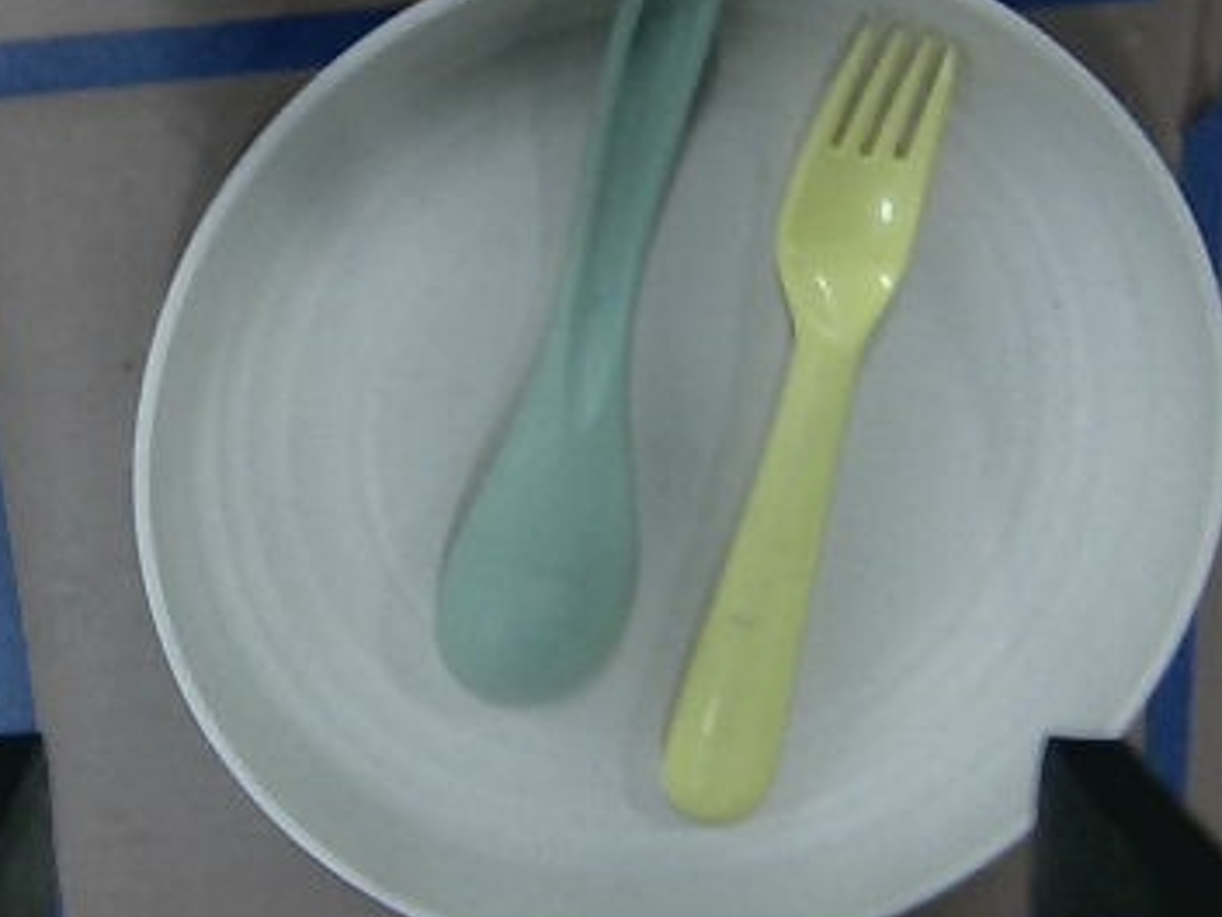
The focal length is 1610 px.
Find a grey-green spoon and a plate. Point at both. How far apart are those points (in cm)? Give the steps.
Grey-green spoon: at (539, 567), depth ≈ 29.8 cm
Plate: at (1025, 529), depth ≈ 30.5 cm
Difference in the image plane ≈ 9.3 cm
Depth difference = 30.5 - 29.8 = 0.7 cm
Total distance = sqrt(difference in the image plane^2 + depth difference^2) = sqrt(9.3^2 + 0.7^2) = 9.3 cm
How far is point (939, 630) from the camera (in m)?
0.31
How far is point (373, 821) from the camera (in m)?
0.31
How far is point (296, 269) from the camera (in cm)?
27.8
